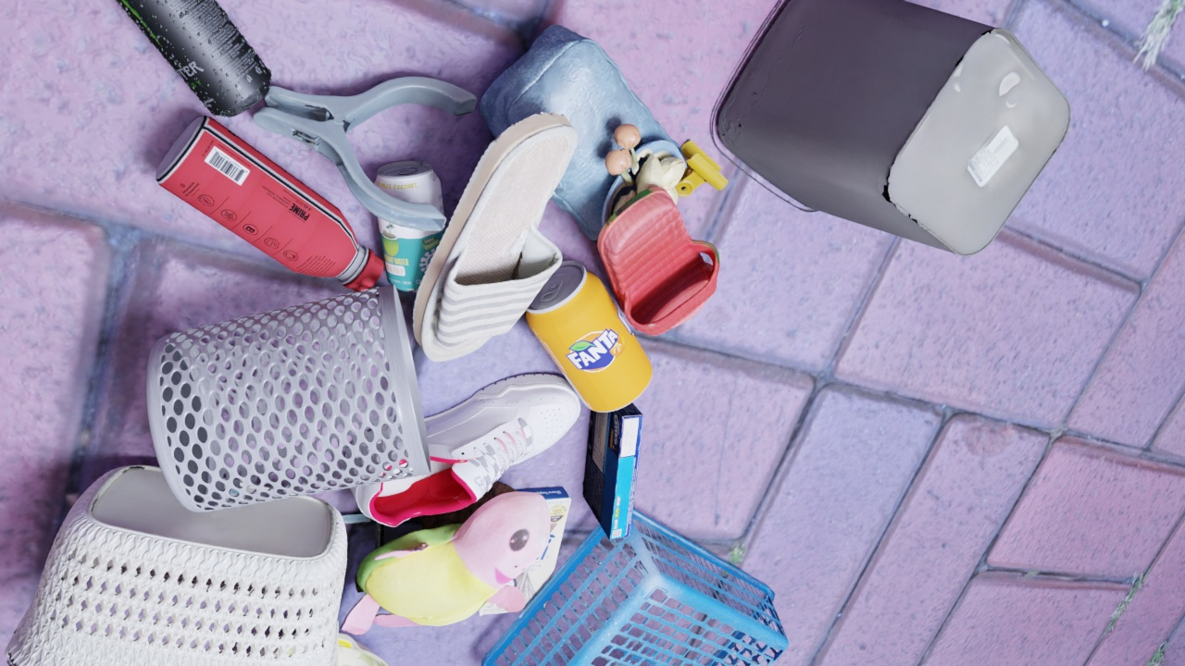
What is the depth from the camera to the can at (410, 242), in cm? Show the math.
Opposite edges: (406, 160), (415, 291)
Actual size parallel to the image plane ~ 11.0 cm
Apparent size = sqrt((415 - 406)**2 + (291 - 160)**2) = 131 px
Focal length ~ 850 px
Distance from the camera = focal length * actual size / apparent size = 850 * 11.0 / 131 = 71.4 cm
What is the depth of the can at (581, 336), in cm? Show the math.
Opposite edges: (548, 279), (633, 401)
Actual size parallel to the image plane ~ 14.3 cm
Apparent size = sqrt((633 - 548)**2 + (401 - 279)**2) = 149 px
Distance from the camera = focal length * actual size / apparent size = 850 * 14.3 / 149 = 81.6 cm
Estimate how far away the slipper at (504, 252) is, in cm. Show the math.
Opposite edges: (566, 118), (445, 361)
Actual size parallel to the image plane ~ 22.2 cm
Apparent size = sqrt((566 - 445)**2 + (361 - 118)**2) = 271 px
Distance from the camera = focal length * actual size / apparent size = 850 * 22.2 / 271 = 69.6 cm
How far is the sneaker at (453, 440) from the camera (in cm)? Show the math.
Opposite edges: (370, 519), (562, 378)
Actual size parallel to the image plane ~ 22.7 cm
Apparent size = sqrt((562 - 370)**2 + (519 - 378)**2) = 238 px
Distance from the camera = focal length * actual size / apparent size = 850 * 22.7 / 238 = 81.1 cm
